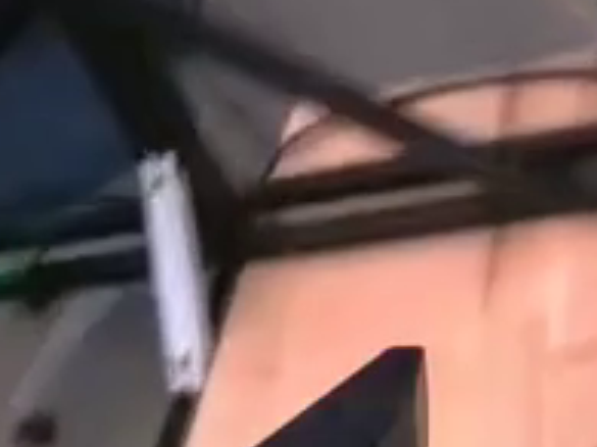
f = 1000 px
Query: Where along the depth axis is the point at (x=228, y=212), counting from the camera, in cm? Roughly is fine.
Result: 73cm
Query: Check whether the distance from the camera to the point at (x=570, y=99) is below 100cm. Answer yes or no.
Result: yes
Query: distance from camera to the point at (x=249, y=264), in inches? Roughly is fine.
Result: 29in
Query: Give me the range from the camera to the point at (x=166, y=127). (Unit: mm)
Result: 672mm
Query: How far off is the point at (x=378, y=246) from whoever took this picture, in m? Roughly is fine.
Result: 0.70m
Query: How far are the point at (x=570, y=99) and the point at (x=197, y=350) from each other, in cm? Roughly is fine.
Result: 32cm
